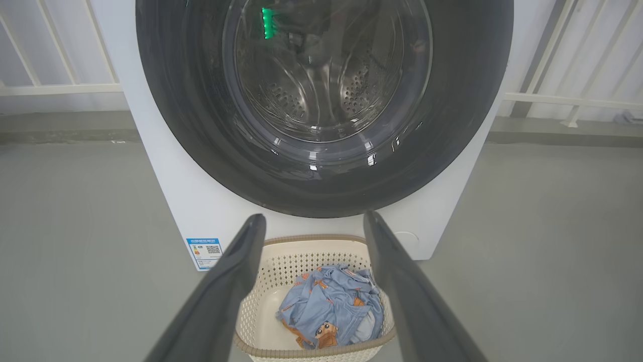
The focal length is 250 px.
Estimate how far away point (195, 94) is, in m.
0.33
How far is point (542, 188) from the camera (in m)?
0.93
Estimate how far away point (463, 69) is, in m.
0.33
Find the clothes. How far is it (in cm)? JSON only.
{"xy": [331, 301], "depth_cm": 45.3}
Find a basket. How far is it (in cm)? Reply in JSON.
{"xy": [281, 251], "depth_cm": 52.1}
